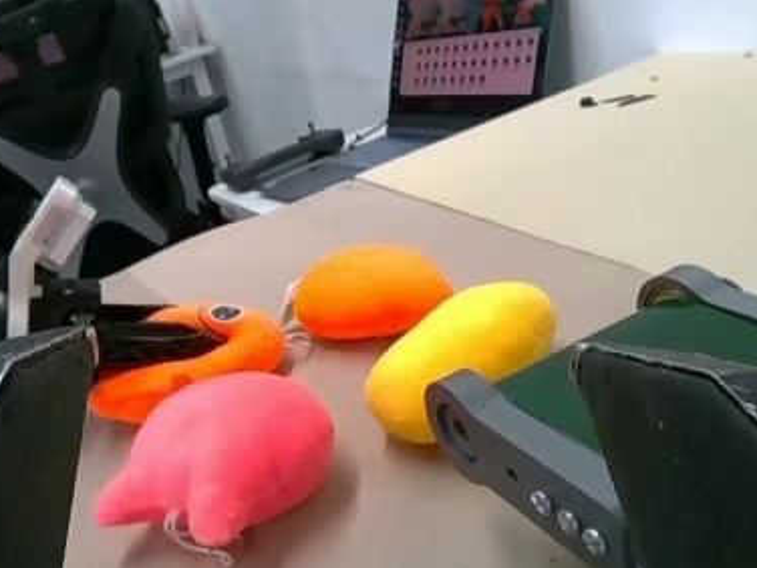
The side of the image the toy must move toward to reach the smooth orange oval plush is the right.
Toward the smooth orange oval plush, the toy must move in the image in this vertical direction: up.
